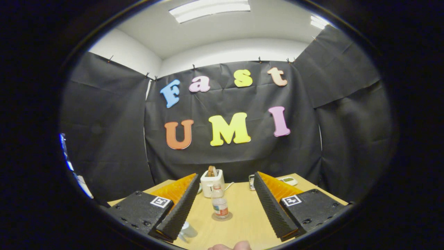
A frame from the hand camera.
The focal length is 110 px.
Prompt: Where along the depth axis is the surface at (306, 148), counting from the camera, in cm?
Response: 83.6 cm

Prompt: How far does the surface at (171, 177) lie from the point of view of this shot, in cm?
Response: 101.5 cm

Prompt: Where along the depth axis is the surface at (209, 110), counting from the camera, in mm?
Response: 1069 mm

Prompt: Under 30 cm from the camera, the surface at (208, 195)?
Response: no

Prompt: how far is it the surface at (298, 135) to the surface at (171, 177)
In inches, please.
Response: 53.1 in

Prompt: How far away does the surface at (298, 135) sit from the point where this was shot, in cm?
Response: 88.0 cm

